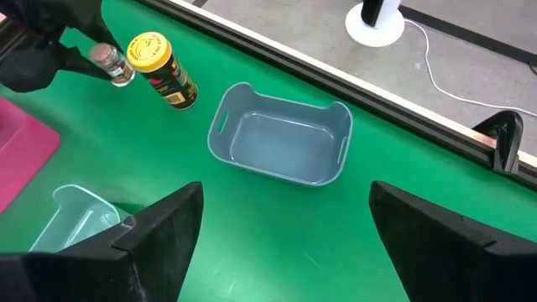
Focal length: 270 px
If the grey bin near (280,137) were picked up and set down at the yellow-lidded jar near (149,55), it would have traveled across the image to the left.
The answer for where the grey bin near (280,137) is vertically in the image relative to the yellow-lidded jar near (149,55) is down.
